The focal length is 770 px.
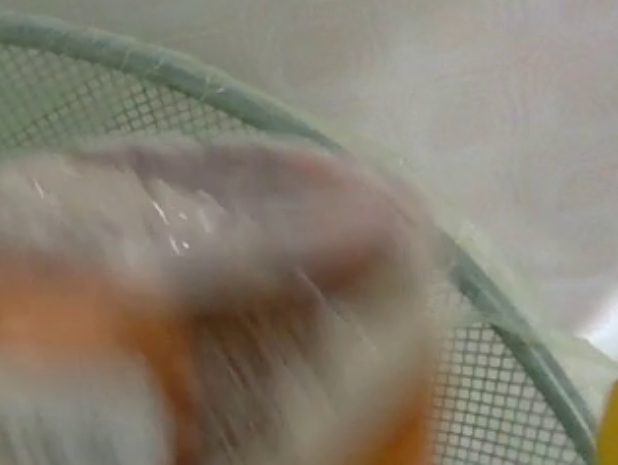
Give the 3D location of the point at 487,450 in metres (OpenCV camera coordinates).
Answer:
(0.046, 0.057, 0.211)

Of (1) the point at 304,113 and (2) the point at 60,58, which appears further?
(1) the point at 304,113

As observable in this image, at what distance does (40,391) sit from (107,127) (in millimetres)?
110

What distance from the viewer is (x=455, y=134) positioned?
0.297m

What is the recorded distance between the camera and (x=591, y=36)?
0.860 feet

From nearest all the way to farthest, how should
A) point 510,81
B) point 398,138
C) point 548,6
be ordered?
point 548,6
point 510,81
point 398,138

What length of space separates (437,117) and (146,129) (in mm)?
132

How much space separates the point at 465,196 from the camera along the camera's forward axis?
32.4cm

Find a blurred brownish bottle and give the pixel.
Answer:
(172, 395)

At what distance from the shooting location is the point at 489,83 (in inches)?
10.96

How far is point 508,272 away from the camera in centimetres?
36.3

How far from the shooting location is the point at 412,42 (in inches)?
10.46

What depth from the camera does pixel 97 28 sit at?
264 millimetres

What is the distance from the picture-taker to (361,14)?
258mm

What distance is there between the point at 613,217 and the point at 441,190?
0.239 feet

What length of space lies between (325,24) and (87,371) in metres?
0.190

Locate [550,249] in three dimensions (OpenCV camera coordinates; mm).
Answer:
(105, 7, 348)

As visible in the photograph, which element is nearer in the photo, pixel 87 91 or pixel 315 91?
pixel 87 91
